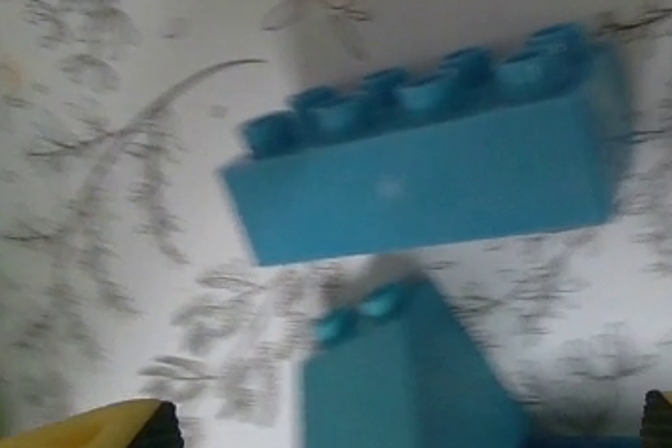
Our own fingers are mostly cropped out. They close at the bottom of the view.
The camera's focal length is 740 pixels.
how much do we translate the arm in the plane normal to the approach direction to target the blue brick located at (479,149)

10mm to the right; 27mm up

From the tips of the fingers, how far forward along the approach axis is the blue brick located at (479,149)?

26mm

